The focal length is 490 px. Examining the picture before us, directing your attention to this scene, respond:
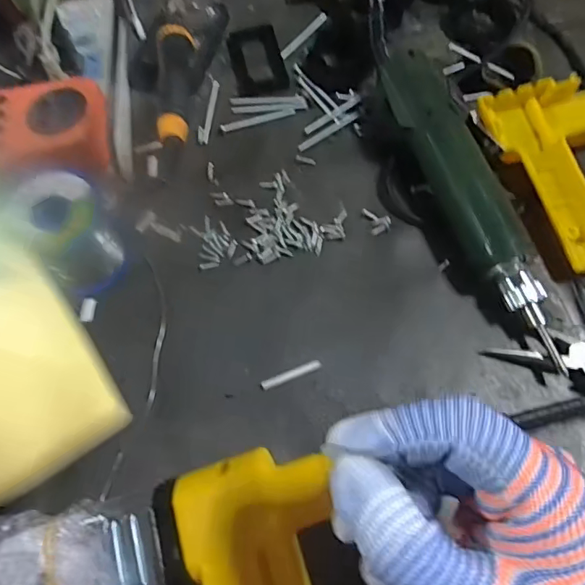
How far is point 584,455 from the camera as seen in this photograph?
11.65 inches

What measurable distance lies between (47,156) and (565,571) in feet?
1.125

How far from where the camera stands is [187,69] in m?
0.431

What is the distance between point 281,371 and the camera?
32.3 centimetres

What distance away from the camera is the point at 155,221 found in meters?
0.374

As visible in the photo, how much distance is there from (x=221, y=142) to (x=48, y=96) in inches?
5.07

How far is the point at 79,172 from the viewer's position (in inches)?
12.97

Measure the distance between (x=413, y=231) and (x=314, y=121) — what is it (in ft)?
0.416

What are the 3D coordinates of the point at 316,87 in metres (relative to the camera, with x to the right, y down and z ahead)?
(0.021, -0.175, 0.417)

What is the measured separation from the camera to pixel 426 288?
341 mm

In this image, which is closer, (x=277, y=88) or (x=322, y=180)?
(x=322, y=180)

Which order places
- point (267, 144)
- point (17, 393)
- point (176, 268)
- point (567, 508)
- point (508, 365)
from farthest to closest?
point (267, 144) → point (176, 268) → point (508, 365) → point (17, 393) → point (567, 508)

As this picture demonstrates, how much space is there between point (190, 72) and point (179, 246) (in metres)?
0.172

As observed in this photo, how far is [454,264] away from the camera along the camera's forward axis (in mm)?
346

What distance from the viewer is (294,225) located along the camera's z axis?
0.364m

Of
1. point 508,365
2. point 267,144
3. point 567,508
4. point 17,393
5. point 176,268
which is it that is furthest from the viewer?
point 267,144

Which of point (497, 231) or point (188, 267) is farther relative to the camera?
point (188, 267)

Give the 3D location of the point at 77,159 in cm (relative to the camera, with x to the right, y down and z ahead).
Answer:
(-14.4, -8.9, 32.9)

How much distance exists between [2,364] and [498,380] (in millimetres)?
277

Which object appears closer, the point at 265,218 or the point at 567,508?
the point at 567,508

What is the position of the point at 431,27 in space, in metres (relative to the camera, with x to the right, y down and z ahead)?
(0.126, -0.242, 0.447)

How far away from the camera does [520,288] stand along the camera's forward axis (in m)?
0.311

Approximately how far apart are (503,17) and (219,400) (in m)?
0.424
